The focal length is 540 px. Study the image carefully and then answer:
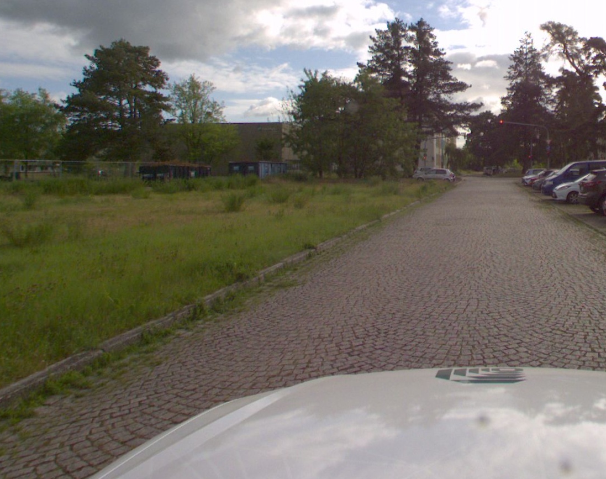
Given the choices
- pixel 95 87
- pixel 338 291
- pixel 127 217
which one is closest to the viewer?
pixel 338 291

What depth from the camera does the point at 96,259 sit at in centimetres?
1069

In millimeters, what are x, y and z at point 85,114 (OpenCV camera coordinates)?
(-25367, -15744, 76734)

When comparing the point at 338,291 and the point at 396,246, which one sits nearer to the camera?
the point at 338,291

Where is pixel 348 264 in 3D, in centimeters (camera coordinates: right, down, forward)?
(83, 42, 950)

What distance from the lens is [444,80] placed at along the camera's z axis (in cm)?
6565

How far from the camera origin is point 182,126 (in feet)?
259

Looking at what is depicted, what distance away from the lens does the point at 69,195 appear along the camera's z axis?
3035 cm

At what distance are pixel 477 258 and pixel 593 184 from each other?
9.49 meters

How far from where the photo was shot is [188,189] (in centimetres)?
3302

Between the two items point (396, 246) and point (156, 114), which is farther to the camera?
point (156, 114)

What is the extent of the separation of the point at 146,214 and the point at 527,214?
42.5 ft

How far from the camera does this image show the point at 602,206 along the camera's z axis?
1409cm

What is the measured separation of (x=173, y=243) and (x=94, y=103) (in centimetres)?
6891

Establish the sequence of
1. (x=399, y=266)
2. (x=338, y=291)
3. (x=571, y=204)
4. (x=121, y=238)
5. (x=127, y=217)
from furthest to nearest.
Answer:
(x=571, y=204)
(x=127, y=217)
(x=121, y=238)
(x=399, y=266)
(x=338, y=291)

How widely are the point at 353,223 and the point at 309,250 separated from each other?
401 cm

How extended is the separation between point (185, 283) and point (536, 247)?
610 cm

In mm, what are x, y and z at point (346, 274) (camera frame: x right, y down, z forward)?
(718, 527, 8473)

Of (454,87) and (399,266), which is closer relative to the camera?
(399,266)

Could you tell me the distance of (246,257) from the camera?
9.20 m

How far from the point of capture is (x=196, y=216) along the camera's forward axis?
18074 mm

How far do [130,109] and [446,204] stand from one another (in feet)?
235

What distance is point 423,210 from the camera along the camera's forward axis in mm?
20584
